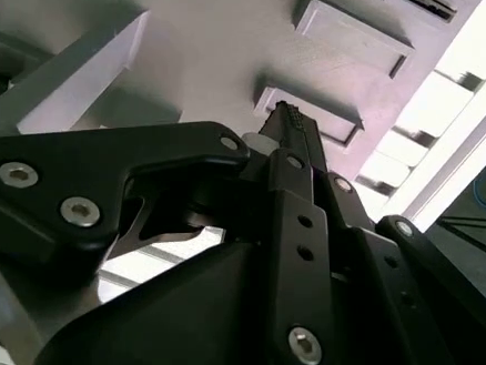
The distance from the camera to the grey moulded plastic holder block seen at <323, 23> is 20.4 cm.
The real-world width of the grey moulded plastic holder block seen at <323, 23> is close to 1.6 cm.
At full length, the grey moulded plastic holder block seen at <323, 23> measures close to 5.5 cm.
